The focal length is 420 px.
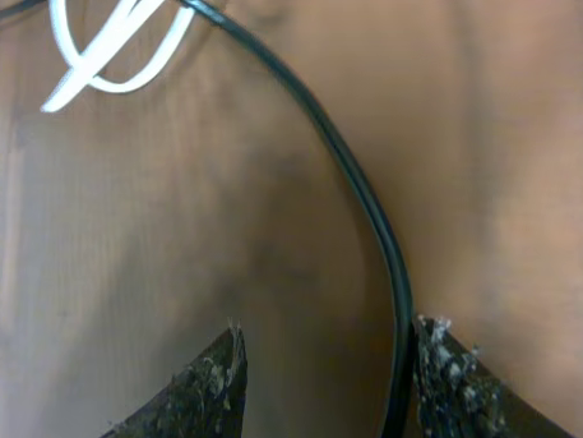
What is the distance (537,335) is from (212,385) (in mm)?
66

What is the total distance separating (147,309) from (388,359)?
0.095m

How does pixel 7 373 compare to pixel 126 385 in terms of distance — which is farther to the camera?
pixel 7 373

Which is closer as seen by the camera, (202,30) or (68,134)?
(202,30)

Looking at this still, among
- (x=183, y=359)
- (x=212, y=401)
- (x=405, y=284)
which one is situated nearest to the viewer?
(x=212, y=401)

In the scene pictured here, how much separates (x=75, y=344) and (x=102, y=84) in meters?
0.111

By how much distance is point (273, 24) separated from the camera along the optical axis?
14.1cm

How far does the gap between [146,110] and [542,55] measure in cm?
14.6

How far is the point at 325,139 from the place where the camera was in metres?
0.120

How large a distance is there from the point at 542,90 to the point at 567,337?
0.176ft

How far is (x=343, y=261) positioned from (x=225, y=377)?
0.045 metres

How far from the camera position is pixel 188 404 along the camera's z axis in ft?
0.224

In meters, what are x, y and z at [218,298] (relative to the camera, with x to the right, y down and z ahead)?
(-0.023, 0.025, 0.136)

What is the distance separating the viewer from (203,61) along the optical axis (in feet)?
0.522

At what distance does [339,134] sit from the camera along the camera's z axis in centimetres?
11.8

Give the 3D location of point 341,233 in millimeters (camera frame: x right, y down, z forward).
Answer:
(14, 4, 113)

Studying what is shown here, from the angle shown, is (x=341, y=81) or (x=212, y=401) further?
(x=341, y=81)

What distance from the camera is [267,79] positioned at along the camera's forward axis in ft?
0.453

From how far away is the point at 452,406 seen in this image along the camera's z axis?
6.4cm

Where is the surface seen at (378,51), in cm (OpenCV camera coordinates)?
(2.5, -4.7, 11.5)

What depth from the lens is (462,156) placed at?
9.6 centimetres

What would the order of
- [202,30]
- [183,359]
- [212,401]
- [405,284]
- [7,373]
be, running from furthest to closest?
[7,373]
[202,30]
[183,359]
[405,284]
[212,401]

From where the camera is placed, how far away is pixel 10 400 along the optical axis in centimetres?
20.4
